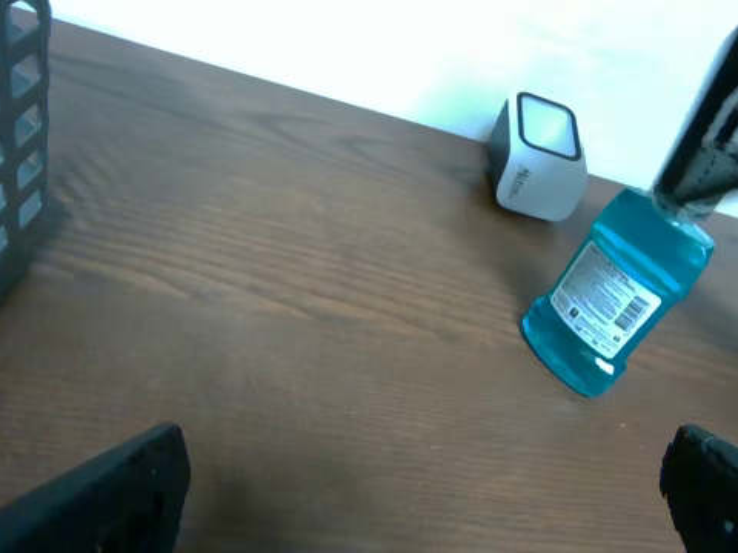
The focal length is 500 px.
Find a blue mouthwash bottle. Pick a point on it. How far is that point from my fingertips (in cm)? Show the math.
Where the fingertips would meet: pixel (416, 454), depth ≈ 9.5 cm
Blue mouthwash bottle: pixel (612, 307), depth ≈ 31.2 cm
Forward = object depth - fingertip depth = 31.2 - 9.5 = 21.7 cm
Right of the fingertips ≈ 12.0 cm
Down from the fingertips ≈ -1.5 cm
Distance = √(forward² + right² + down²) = √(21.7² + 12.0² + (-1.5)²) = 24.8 cm
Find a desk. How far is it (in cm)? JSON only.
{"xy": [234, 307], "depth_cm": 30.6}
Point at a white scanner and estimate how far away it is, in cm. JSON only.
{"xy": [537, 154], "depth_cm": 48.1}
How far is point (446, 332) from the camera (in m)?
0.354
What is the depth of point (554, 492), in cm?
28.7
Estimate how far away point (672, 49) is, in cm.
57.5
